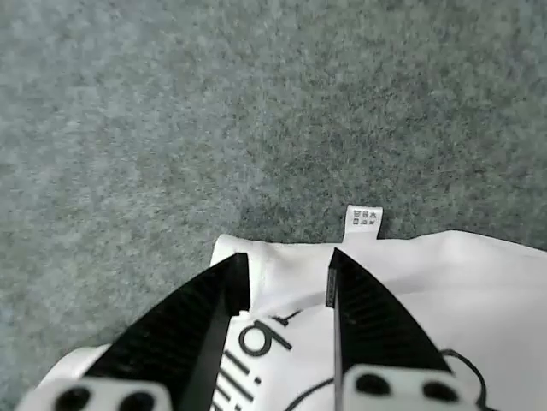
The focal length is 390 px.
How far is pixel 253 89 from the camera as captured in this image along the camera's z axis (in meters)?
0.162

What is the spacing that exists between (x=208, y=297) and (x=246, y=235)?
0.057 meters

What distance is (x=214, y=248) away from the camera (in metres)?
0.161

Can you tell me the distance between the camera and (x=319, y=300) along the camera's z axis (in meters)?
0.150

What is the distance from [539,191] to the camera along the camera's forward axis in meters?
0.148

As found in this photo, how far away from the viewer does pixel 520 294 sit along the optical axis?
149 mm

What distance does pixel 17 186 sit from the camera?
0.176 meters

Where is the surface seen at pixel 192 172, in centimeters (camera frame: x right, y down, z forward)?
(-3.0, -1.2, 16.6)

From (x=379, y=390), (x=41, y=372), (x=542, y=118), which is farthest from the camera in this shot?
(x=41, y=372)

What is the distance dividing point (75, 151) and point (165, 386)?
128mm

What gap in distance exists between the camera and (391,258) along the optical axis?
0.154 meters

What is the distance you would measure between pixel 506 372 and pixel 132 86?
0.626 feet

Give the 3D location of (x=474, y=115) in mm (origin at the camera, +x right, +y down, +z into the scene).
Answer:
(81, -33, 150)

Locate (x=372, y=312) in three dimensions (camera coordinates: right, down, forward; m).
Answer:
(0.027, 0.028, 0.098)

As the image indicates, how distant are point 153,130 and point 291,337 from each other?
0.337 feet

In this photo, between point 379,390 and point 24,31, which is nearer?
point 379,390

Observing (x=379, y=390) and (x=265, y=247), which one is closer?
(x=379, y=390)

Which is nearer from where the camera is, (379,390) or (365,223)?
(379,390)

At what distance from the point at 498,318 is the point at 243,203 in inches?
4.30

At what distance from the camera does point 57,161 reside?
17.3 cm

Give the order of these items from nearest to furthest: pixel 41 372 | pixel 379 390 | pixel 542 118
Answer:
pixel 379 390
pixel 542 118
pixel 41 372

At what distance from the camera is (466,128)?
0.150 meters

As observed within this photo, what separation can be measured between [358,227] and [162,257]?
8.4 cm
